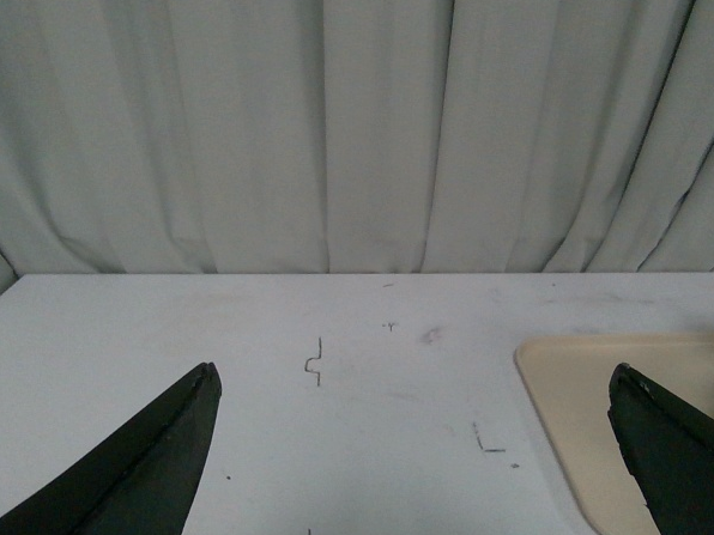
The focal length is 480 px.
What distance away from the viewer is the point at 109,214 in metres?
0.55

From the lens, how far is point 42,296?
0.59 metres

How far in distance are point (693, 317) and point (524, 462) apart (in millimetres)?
318

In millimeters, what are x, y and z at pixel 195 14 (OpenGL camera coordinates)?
(-145, 228, -429)

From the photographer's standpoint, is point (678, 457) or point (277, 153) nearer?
point (678, 457)

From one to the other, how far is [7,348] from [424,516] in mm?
460

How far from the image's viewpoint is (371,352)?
0.50 m

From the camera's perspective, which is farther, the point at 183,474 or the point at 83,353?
the point at 83,353

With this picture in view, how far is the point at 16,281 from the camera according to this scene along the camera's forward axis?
623 mm

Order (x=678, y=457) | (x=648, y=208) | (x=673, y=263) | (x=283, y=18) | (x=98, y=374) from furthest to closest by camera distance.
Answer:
(x=673, y=263) > (x=648, y=208) > (x=98, y=374) > (x=283, y=18) > (x=678, y=457)

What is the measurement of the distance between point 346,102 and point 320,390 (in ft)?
0.93

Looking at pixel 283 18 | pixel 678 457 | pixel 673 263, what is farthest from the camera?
pixel 673 263

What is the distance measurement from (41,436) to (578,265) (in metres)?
0.61

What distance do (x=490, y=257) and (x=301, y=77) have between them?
316 millimetres

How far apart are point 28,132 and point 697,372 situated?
729mm

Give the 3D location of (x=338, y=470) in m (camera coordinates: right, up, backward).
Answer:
(-0.014, -0.160, -0.374)

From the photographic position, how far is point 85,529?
0.198 ft

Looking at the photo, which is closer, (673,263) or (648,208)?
(648,208)

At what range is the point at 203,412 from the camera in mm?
92

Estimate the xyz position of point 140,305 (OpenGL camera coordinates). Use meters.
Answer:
(-0.258, -0.046, -0.572)

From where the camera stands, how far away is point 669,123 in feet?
1.61

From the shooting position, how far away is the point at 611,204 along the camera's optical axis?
1.839 ft

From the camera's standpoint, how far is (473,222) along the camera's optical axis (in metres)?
0.56
